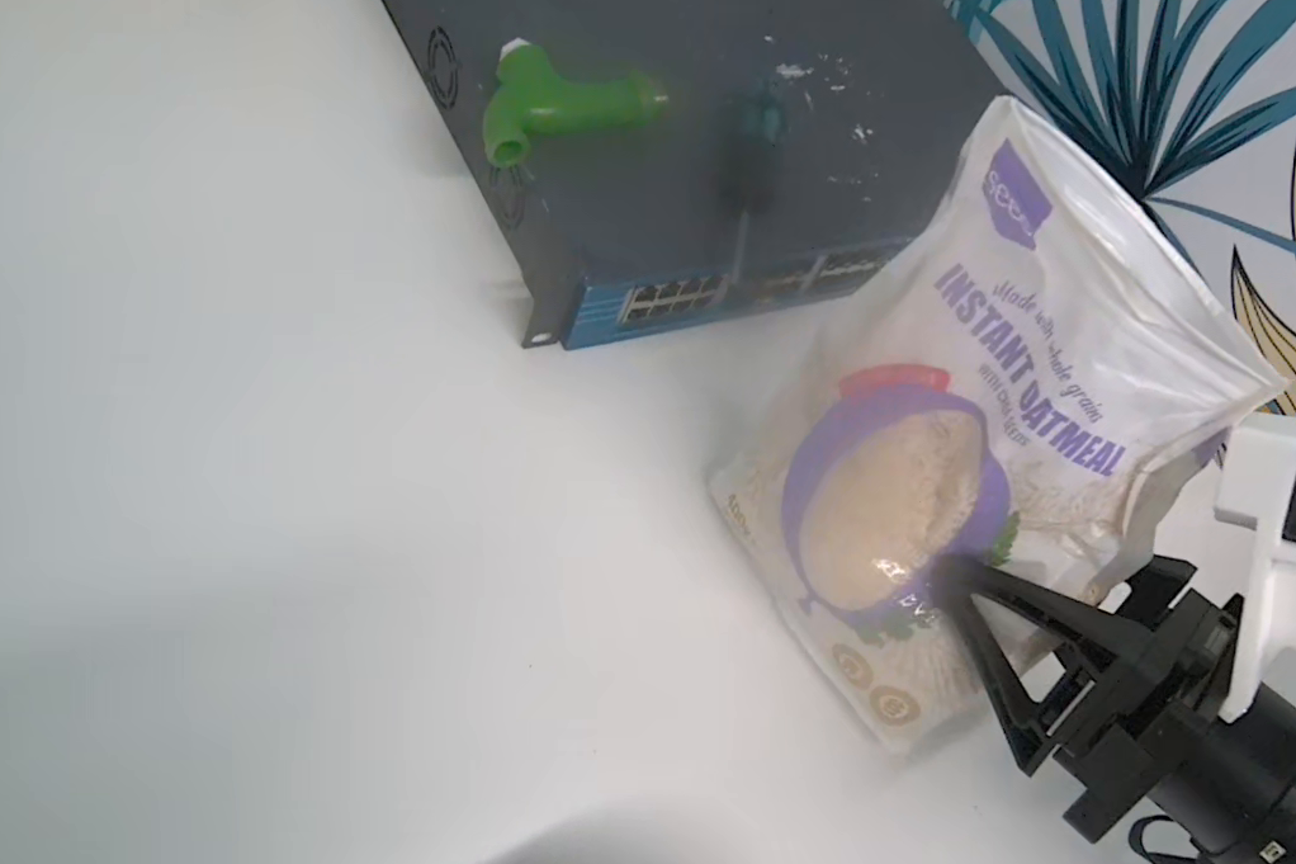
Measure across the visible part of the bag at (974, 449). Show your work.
True span: about 21.0 cm
Edges: (812, 655), (1152, 225)
Span in pixels = sqrt((1152 - 812)^2 + (655 - 225)^2) = 548 px
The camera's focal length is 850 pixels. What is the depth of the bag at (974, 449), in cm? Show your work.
Depth = focal length * true span / span in pixels = 850 * 21.0 / 548 = 32.6 cm
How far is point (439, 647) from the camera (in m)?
0.335
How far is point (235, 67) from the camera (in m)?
0.427
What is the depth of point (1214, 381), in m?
0.271
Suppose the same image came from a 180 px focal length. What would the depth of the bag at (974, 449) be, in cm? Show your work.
Depth = focal length * true span / span in pixels = 180 * 21.0 / 548 = 6.9 cm
